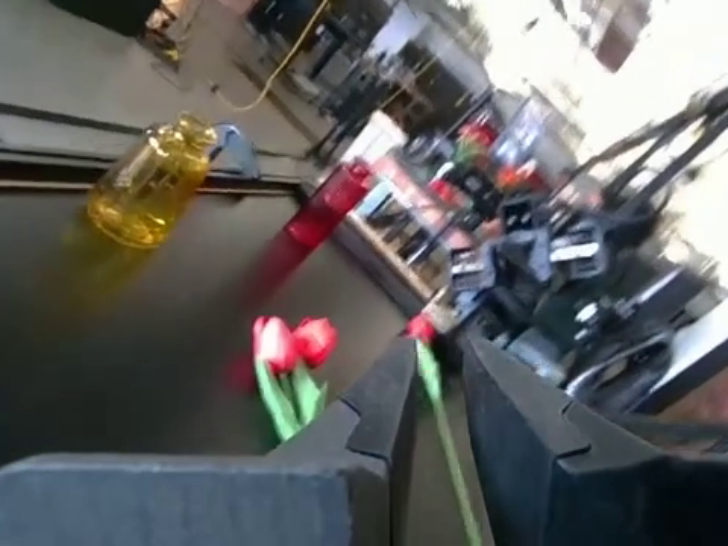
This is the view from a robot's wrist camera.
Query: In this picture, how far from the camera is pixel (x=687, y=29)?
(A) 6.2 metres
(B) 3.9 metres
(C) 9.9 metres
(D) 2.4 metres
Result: B
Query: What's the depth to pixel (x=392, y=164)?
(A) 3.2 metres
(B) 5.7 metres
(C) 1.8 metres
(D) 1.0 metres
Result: C
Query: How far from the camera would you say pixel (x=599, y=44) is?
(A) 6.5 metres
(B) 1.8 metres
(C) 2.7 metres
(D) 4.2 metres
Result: D
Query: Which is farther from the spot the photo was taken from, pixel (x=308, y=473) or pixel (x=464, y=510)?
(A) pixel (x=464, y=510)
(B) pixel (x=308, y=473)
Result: A
